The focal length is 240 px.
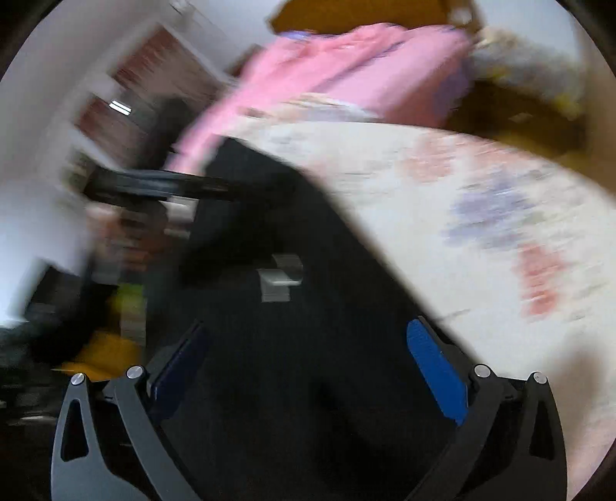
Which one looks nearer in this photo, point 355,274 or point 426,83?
point 355,274

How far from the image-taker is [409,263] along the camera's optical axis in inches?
6.93

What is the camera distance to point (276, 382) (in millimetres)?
189

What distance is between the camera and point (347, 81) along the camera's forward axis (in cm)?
73.3

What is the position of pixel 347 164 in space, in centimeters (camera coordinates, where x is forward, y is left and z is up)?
(28.3, -4.7, 11.5)

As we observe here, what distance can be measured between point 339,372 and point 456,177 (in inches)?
7.71

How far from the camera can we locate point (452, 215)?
0.167 m

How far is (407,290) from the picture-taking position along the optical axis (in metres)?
0.167

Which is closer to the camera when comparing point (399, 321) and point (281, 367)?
point (399, 321)

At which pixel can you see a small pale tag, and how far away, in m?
(278, 279), 0.253 m

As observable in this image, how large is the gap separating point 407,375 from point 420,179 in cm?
17.3

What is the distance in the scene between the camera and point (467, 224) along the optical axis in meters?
0.156

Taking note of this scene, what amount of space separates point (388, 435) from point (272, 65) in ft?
6.258

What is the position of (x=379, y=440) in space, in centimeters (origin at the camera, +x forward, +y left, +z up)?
(12.3, -4.8, -12.9)

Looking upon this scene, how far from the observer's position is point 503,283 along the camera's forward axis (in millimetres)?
121

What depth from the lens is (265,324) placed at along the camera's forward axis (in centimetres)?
22.9

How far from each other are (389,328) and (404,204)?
0.113 m

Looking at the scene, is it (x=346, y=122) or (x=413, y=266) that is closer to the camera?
(x=413, y=266)
